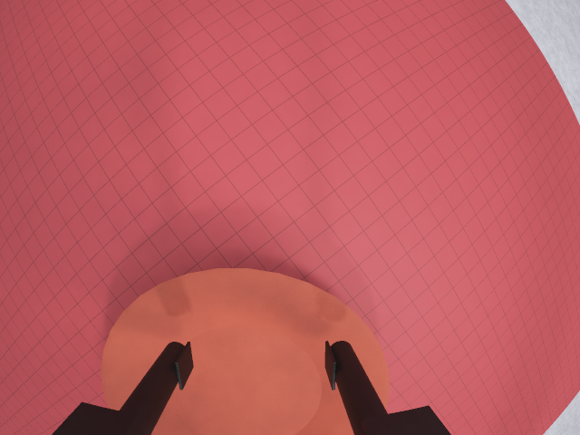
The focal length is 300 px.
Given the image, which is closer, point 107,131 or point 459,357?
point 107,131

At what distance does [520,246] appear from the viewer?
17.1 cm

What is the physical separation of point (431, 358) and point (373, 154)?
5.32 inches

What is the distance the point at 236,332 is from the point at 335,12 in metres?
0.195

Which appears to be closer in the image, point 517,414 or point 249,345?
point 249,345

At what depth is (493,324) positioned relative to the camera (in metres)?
0.171

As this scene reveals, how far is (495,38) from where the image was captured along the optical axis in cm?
16.4

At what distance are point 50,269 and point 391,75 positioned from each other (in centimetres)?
24.0

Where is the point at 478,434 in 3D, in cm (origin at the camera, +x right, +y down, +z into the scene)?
(16.3, 18.8, 17.7)

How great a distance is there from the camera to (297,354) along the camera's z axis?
0.508 ft

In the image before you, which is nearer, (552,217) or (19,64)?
(19,64)

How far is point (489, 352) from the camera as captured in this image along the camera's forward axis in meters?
0.172

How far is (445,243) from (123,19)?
0.245 meters

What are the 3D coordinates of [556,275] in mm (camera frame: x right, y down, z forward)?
(220, 47, 176)

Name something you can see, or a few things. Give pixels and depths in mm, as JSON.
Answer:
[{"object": "plate", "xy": [242, 353], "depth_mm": 152}]

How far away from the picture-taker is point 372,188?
0.522 ft

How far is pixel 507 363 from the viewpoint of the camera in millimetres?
175

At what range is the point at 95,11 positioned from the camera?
0.139m
